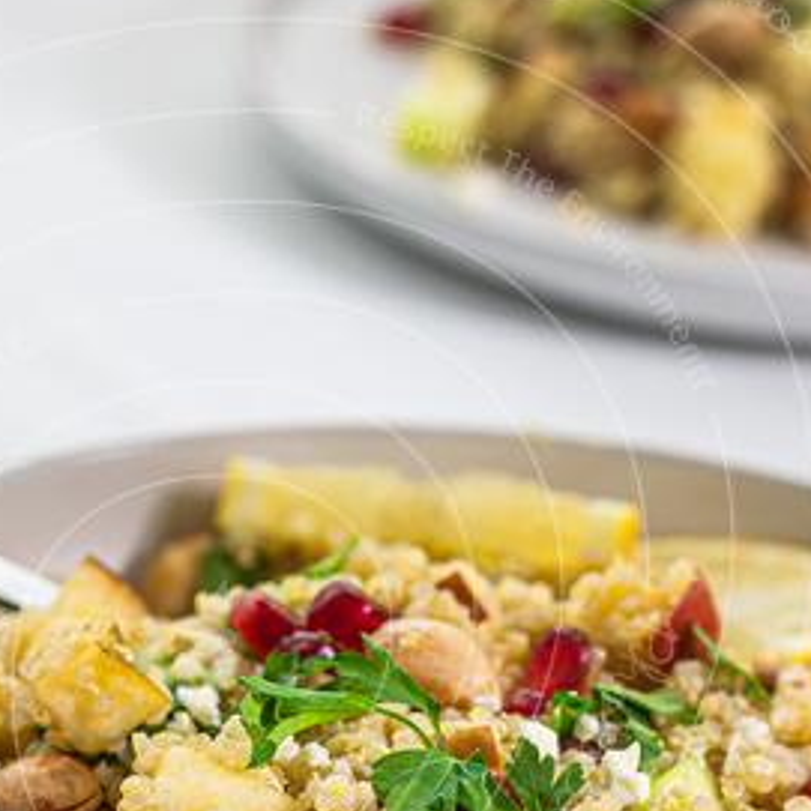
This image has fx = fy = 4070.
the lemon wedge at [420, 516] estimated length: 6.8 cm.
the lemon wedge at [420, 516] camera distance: 66.0 cm.
